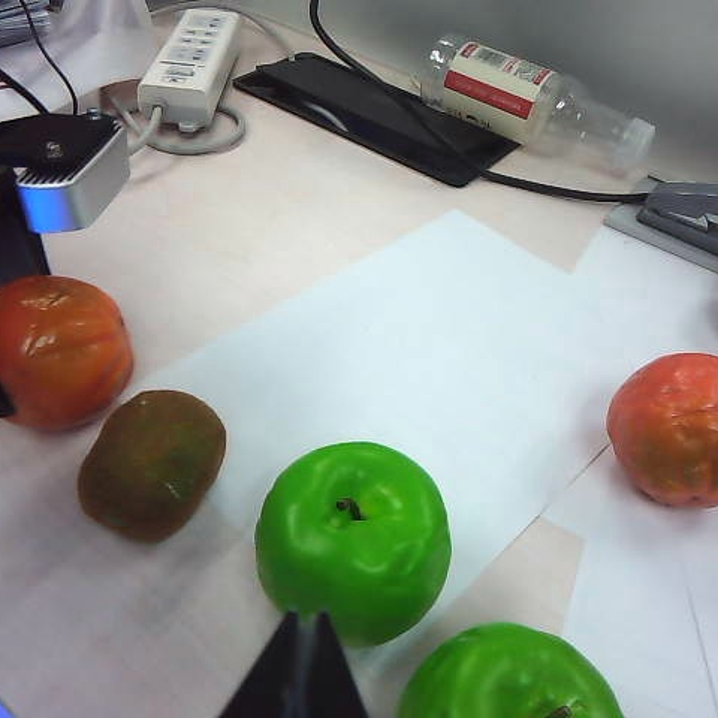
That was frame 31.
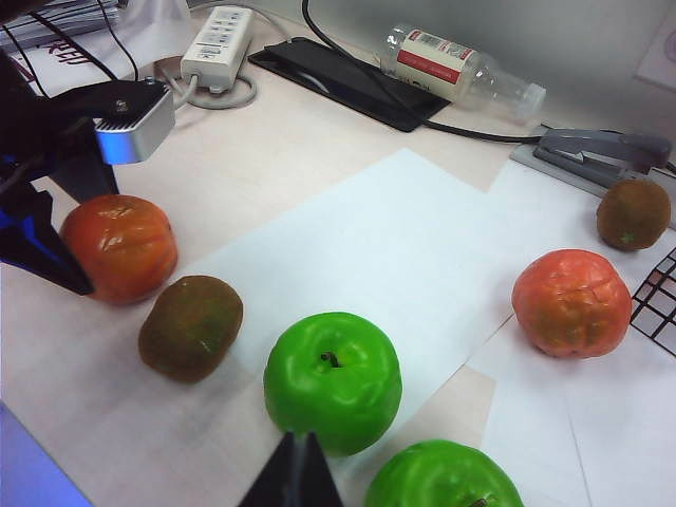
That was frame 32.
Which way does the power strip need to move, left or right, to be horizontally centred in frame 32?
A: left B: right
B
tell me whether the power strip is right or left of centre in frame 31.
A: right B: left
B
